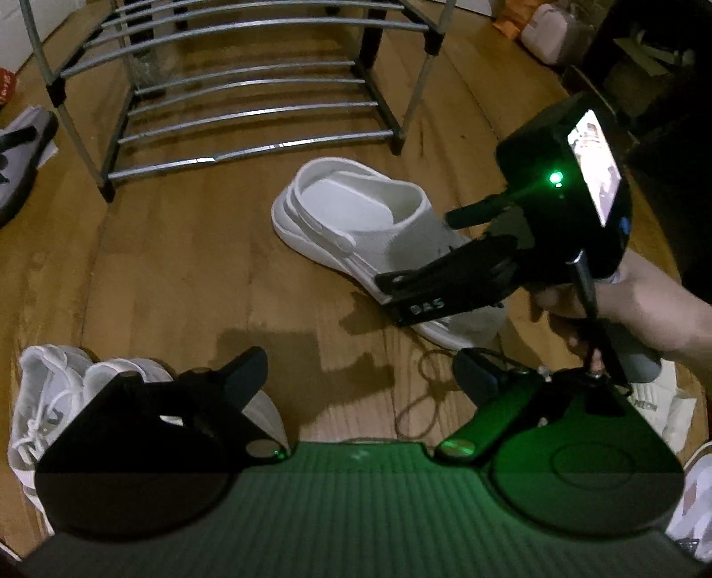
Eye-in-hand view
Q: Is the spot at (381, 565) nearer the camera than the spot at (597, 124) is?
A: Yep
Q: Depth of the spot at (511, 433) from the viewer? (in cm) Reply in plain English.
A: The image puts the spot at (511, 433) at a depth of 6.9 centimetres.
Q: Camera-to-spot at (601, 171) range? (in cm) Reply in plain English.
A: The spot at (601, 171) sits 10.6 centimetres from the camera.
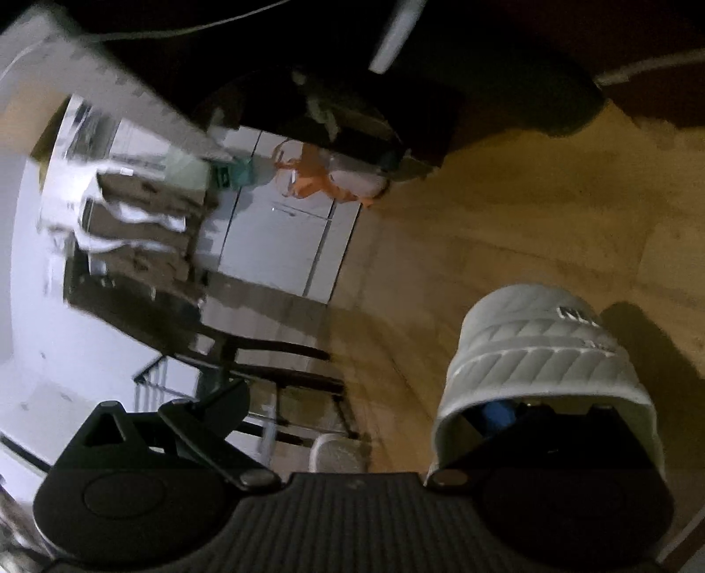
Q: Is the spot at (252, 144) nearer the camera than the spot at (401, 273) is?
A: Nope
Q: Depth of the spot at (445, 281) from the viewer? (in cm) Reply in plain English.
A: The image puts the spot at (445, 281) at a depth of 51.5 centimetres.
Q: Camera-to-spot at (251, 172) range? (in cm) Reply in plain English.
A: The spot at (251, 172) sits 127.7 centimetres from the camera.
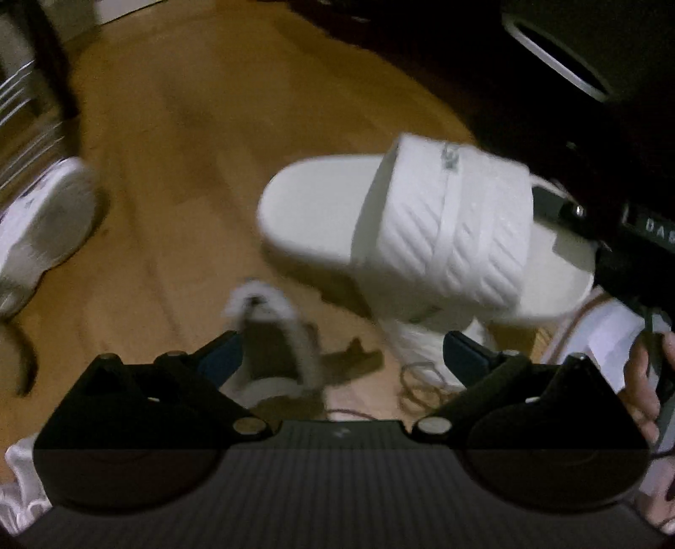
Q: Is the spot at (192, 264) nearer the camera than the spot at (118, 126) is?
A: Yep
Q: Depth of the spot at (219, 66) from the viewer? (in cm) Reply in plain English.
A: The image puts the spot at (219, 66) at a depth of 47.5 centimetres.
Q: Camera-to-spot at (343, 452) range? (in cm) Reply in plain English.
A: The spot at (343, 452) sits 5.6 centimetres from the camera.
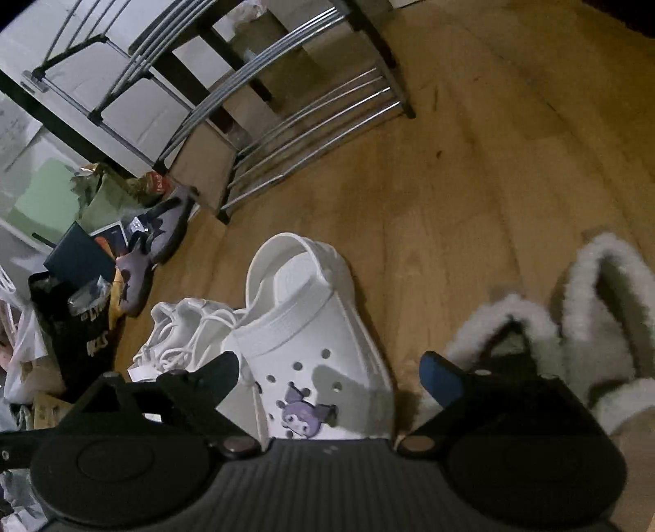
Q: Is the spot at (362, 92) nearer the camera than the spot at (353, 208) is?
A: Nope
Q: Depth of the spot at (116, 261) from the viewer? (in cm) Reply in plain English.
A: The image puts the spot at (116, 261) at a depth of 79.7 centimetres.
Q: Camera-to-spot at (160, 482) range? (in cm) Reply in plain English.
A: The spot at (160, 482) sits 4.1 centimetres from the camera.
